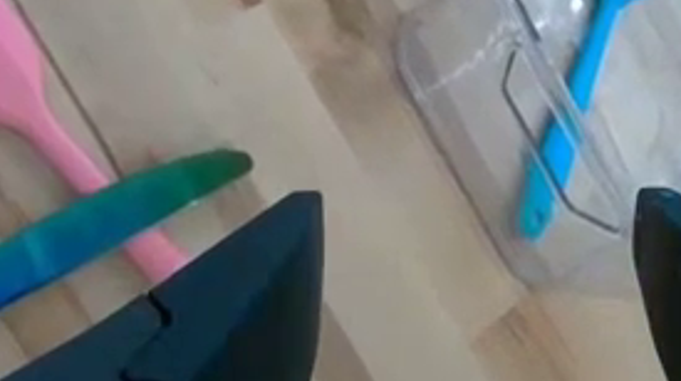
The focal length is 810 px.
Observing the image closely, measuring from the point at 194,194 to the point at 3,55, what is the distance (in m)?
0.08

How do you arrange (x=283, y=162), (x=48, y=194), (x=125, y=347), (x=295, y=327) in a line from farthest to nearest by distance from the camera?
1. (x=283, y=162)
2. (x=48, y=194)
3. (x=295, y=327)
4. (x=125, y=347)

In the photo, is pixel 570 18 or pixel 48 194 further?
pixel 570 18

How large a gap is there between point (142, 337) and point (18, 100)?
249 millimetres

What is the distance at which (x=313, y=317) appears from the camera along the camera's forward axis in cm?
10.1

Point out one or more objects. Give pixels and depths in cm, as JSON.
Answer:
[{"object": "blue spatula", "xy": [595, 50], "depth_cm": 39.8}]

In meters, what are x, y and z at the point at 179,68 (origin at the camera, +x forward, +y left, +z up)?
(0.323, 0.063, 0.049)

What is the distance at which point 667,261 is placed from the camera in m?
0.10

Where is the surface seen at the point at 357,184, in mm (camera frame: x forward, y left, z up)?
(345, -8, 3)

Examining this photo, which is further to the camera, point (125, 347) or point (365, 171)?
point (365, 171)

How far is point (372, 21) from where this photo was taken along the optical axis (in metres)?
0.36

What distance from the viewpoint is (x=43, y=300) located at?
29.4 centimetres

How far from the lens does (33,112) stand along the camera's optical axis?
0.30 metres

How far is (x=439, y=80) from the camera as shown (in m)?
0.37

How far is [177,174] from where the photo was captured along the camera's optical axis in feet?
1.00

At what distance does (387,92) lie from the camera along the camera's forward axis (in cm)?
35.8

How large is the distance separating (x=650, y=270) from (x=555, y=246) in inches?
11.14

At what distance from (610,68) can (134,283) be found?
0.26 meters
